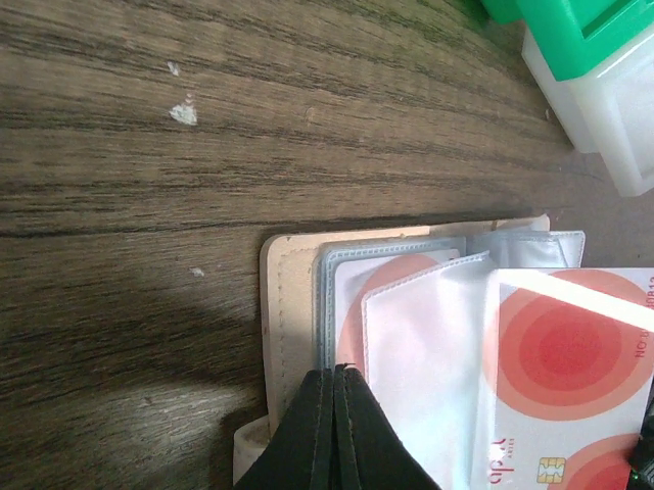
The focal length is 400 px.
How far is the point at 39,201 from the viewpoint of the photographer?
2.38 inches

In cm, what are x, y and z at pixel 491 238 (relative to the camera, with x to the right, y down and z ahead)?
(5.6, -0.4, 14.1)

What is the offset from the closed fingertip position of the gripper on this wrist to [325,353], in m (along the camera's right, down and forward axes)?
(-0.002, -0.009, 0.002)

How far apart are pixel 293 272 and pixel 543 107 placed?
17.3cm

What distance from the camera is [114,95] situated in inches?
2.63

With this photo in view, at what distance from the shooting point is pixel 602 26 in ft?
0.400

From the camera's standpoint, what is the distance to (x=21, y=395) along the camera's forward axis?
0.199 feet

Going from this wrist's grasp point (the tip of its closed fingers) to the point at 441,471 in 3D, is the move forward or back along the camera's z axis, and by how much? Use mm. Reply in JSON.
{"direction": "forward", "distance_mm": 27}

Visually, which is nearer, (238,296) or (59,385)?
(59,385)

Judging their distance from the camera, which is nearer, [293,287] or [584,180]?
[293,287]

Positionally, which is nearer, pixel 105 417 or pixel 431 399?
pixel 105 417

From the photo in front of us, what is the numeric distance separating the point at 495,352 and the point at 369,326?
46mm

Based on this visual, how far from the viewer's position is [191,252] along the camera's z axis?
0.078 meters

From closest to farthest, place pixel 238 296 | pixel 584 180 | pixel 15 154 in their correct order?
pixel 15 154 → pixel 238 296 → pixel 584 180

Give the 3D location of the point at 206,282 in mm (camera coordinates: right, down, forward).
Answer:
(-25, 7, 80)

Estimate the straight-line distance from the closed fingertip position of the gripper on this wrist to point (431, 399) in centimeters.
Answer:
3.8

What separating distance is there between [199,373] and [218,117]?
5.2 cm

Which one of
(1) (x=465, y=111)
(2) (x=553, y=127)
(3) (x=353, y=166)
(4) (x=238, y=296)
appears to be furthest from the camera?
(2) (x=553, y=127)

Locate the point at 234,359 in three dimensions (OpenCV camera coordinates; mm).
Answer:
(-21, 24, 86)

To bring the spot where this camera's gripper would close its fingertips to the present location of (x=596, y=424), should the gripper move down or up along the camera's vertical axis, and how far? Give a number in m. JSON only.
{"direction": "down", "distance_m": 0.022}

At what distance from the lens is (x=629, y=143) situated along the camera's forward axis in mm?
177

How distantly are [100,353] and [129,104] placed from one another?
0.141 ft

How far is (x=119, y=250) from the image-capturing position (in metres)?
0.069

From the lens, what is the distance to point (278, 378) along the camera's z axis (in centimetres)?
9.1

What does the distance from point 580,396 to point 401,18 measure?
0.129 m

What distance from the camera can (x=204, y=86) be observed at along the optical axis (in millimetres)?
77

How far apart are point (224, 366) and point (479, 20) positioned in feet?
0.494
